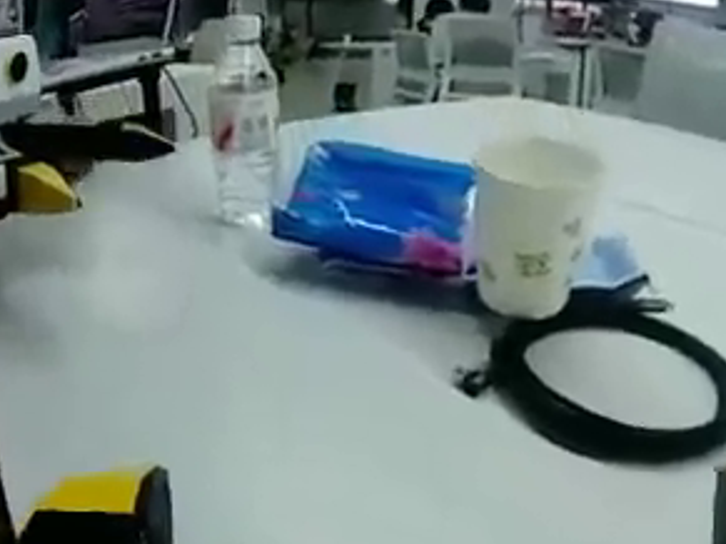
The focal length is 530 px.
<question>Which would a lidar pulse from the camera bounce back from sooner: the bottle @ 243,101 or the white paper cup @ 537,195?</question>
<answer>The white paper cup.</answer>
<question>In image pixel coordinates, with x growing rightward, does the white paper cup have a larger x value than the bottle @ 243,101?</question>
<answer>Yes.</answer>
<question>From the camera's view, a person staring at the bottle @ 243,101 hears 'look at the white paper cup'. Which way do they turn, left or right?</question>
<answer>Right.</answer>
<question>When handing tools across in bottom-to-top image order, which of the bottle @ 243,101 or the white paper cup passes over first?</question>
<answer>The white paper cup.</answer>
